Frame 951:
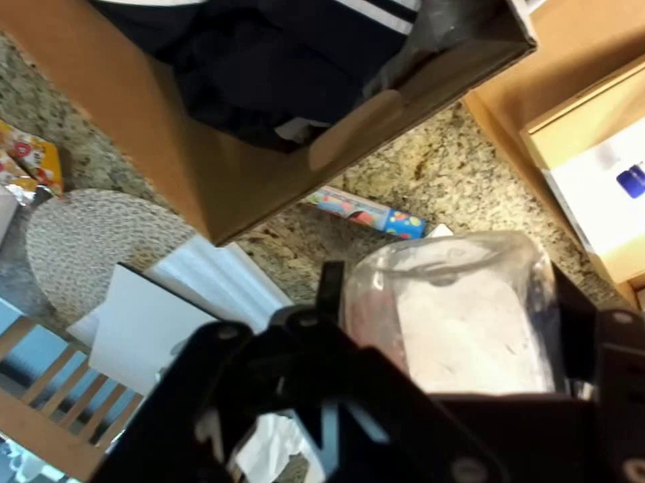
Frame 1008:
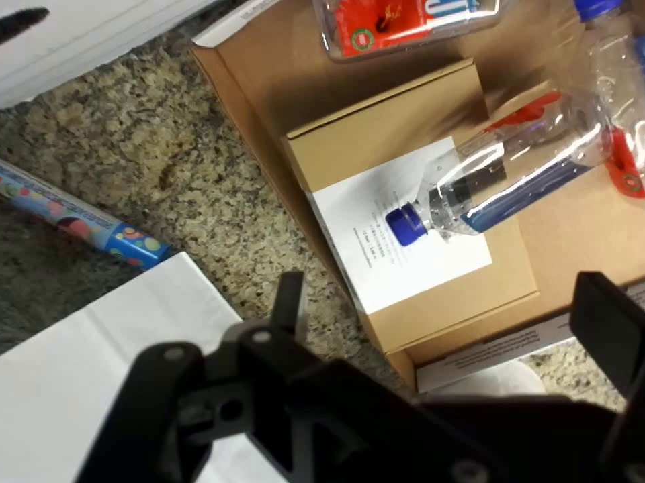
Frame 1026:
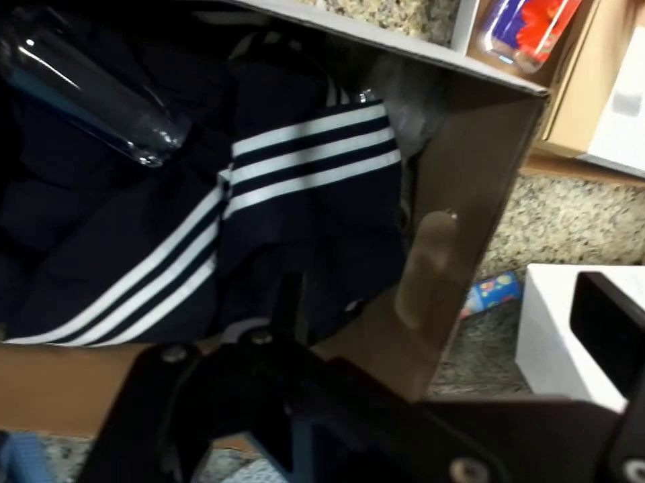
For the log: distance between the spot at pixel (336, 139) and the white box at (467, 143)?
0.097 m

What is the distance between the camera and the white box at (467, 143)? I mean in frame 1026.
0.358 m

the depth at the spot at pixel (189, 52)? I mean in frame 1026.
0.374 m

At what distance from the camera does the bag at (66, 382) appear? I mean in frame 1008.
0.324 m

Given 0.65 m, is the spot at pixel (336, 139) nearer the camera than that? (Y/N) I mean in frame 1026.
Y

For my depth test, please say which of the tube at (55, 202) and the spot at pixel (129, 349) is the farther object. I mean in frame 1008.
the tube at (55, 202)

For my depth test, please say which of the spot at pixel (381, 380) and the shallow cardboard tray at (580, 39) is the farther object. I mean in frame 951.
the shallow cardboard tray at (580, 39)

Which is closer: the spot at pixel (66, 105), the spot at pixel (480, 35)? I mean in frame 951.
the spot at pixel (480, 35)

